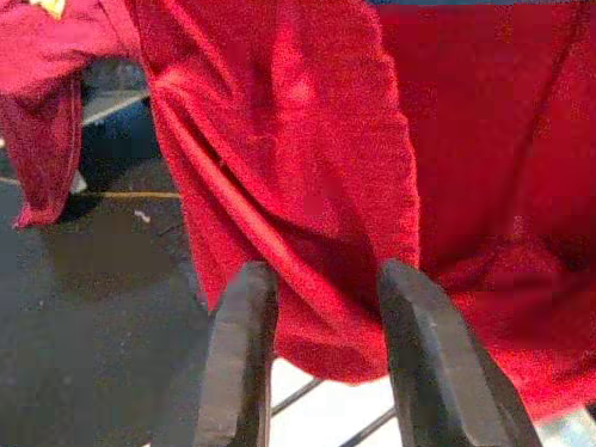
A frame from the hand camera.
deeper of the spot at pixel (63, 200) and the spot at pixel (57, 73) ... The spot at pixel (63, 200)
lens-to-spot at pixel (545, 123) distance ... 20.8 cm
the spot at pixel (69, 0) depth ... 104.2 cm
